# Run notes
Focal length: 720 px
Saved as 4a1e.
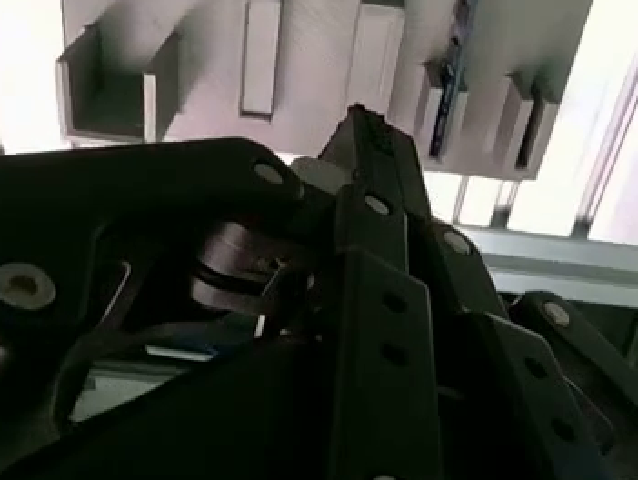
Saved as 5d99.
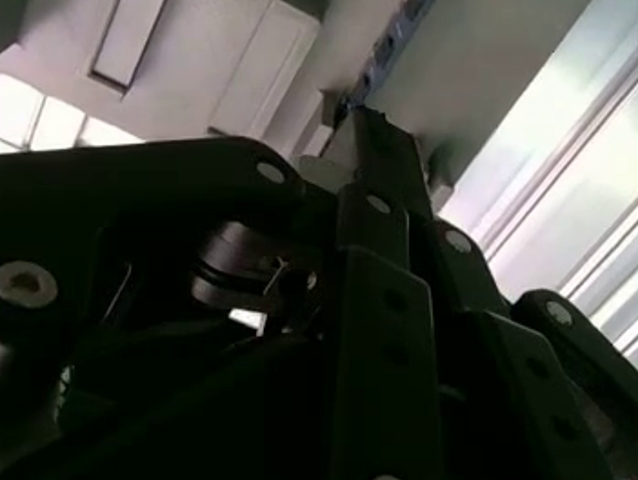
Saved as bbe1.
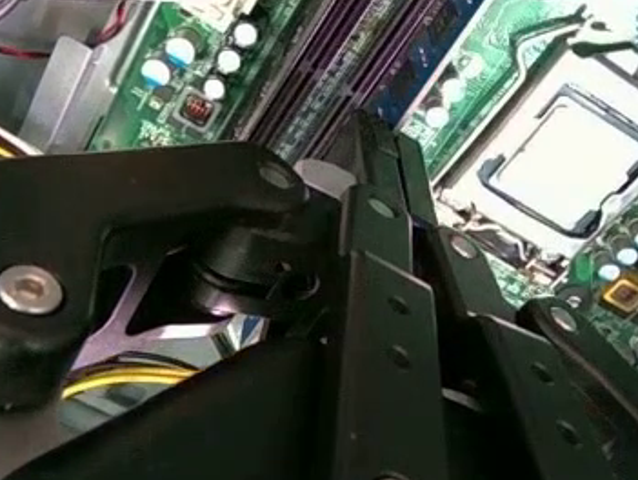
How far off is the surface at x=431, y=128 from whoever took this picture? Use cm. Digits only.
20.3
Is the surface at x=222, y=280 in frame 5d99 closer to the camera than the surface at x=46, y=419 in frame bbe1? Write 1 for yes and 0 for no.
0
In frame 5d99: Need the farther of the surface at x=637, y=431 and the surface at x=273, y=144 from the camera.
surface at x=273, y=144
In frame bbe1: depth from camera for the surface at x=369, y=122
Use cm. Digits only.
16.6
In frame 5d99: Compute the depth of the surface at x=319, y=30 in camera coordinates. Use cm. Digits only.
22.3
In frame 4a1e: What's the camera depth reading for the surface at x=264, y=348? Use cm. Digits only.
8.9
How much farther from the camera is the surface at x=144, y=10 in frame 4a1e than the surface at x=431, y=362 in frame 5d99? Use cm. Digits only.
19.5
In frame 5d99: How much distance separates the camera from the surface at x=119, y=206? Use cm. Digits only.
9.5
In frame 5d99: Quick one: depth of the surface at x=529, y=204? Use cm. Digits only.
27.6
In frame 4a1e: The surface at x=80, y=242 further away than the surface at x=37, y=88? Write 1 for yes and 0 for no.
0
